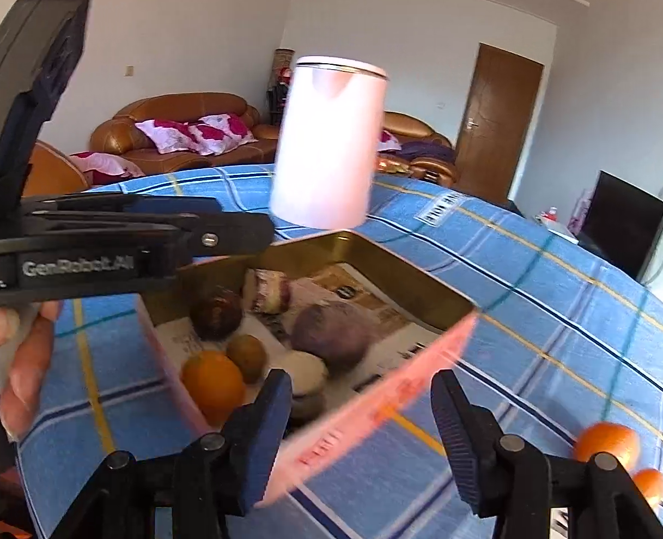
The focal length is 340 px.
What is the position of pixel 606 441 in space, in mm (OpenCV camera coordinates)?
(167, 104, 132)

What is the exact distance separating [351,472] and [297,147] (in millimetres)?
357

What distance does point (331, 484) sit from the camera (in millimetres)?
145

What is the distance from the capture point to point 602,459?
52mm

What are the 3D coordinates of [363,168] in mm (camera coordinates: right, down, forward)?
(38, -129, 411)

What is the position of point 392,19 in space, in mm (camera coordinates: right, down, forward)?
(692, -3227, 3362)

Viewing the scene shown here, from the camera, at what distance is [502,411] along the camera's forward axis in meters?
0.194

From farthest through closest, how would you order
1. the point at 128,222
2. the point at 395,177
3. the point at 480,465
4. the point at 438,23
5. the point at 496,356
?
the point at 438,23 → the point at 395,177 → the point at 496,356 → the point at 128,222 → the point at 480,465

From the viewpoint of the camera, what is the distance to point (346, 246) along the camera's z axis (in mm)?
319

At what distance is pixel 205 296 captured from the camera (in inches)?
8.77

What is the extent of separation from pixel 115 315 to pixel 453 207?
1.419 ft

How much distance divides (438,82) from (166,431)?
4.460 metres

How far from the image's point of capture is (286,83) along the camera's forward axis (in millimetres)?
3742

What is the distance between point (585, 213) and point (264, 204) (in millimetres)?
2208

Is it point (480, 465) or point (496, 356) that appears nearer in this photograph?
point (480, 465)

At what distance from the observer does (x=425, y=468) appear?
0.156 meters

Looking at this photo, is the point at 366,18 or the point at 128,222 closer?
the point at 128,222

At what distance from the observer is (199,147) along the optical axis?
2.228 m

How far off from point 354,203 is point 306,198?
6.3 cm

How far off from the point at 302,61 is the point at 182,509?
430 mm

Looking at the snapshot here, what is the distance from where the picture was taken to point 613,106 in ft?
5.232

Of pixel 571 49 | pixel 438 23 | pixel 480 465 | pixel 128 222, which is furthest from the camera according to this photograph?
pixel 438 23

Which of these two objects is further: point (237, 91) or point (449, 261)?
point (237, 91)
